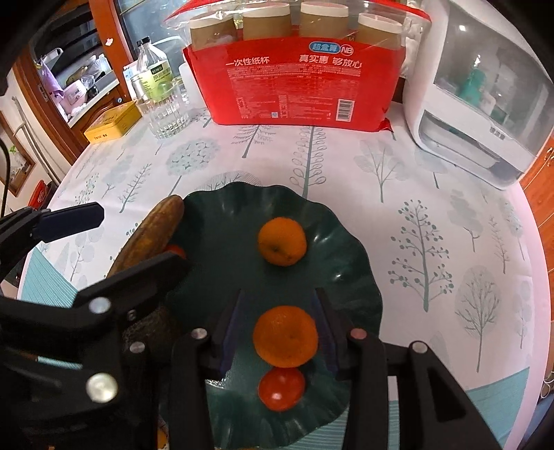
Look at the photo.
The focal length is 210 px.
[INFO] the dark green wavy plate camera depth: 17 centimeters
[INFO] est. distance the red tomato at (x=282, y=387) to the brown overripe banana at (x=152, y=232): 16 centimeters
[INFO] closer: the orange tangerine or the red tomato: the red tomato
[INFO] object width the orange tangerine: 4 centimeters
